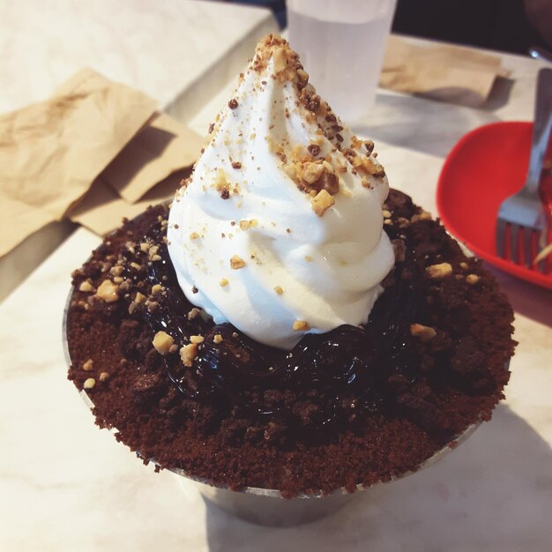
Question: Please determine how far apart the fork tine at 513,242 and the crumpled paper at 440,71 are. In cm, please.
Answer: 16.4 cm

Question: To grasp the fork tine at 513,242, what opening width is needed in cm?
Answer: 0.3 cm

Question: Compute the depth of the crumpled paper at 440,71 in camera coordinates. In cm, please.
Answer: 53.1 cm

